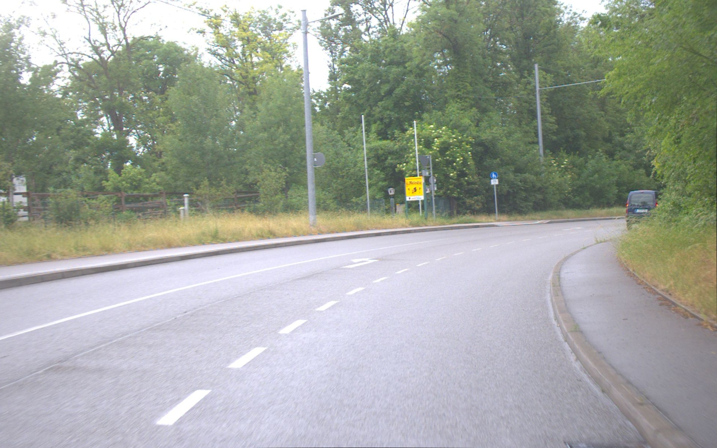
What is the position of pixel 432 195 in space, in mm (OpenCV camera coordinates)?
(3950, -1232, 66363)

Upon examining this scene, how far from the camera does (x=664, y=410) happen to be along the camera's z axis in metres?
8.74

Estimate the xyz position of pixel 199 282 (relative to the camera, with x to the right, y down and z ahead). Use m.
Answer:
(-2.73, 1.09, 22.32)

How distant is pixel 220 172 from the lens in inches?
2262

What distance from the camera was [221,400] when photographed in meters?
9.67

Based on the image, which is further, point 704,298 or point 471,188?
point 471,188

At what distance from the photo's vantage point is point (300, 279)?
76.7ft

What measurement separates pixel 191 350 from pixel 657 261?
9.94m

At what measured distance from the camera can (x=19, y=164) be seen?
42.4 m

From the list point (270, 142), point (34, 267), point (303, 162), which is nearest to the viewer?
point (34, 267)

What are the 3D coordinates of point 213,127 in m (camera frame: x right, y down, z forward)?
(-6.34, -4.08, 56.84)

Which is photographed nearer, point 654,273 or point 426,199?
point 654,273

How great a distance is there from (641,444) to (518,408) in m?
1.38

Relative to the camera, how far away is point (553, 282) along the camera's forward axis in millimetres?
23284

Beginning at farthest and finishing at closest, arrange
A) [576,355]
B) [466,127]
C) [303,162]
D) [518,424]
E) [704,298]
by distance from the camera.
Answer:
[466,127], [303,162], [704,298], [576,355], [518,424]

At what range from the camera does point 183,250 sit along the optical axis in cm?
3277

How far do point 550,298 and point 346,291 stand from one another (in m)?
3.27

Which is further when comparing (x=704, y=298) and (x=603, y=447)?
(x=704, y=298)

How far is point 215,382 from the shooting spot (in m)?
10.5

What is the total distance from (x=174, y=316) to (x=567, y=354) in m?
5.51

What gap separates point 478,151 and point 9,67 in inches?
1512

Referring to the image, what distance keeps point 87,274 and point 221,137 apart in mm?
32013

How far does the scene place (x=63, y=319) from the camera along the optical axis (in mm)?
15579
